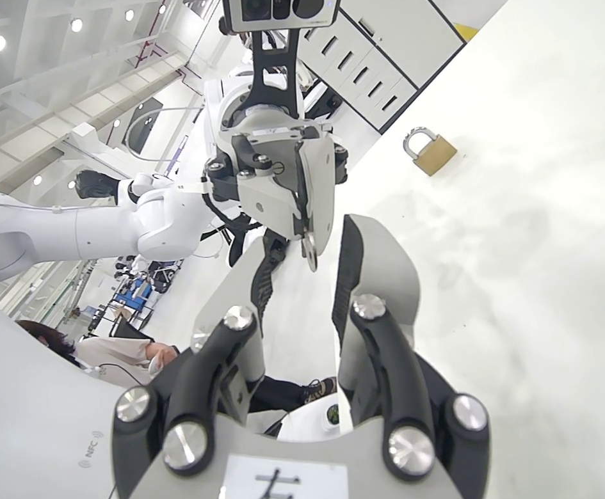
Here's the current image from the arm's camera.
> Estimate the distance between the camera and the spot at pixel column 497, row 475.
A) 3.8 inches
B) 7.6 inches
B)
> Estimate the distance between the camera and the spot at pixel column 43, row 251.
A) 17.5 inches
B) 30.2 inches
A)
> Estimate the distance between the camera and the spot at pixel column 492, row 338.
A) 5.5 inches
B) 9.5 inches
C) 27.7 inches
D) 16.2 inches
B)
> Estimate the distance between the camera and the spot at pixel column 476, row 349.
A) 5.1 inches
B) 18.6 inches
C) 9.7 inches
C)
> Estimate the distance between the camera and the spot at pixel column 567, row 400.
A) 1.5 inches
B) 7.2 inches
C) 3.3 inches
B)
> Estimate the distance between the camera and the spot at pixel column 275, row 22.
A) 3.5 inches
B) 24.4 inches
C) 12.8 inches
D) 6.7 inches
D)
